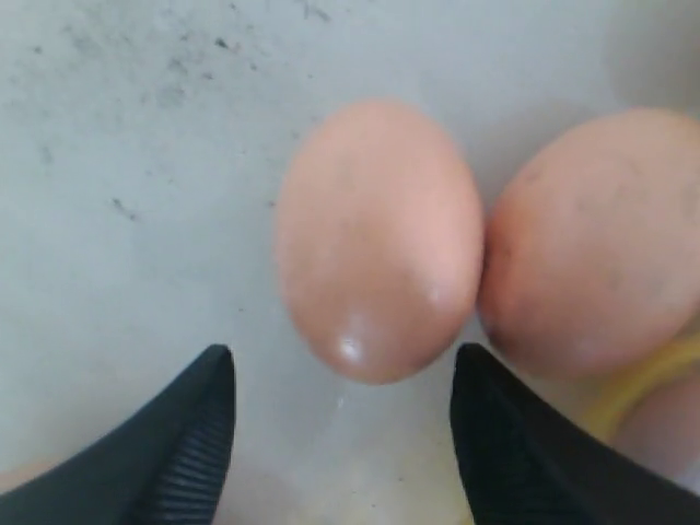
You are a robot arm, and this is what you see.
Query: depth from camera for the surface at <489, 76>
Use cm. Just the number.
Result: 12.4
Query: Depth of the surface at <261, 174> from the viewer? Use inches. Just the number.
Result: 5.1
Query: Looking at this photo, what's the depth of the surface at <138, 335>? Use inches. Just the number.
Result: 5.4
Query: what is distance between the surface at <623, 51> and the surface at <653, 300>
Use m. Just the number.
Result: 0.062
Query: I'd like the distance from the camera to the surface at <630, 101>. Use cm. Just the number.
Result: 12.5
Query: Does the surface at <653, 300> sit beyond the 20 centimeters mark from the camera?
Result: no
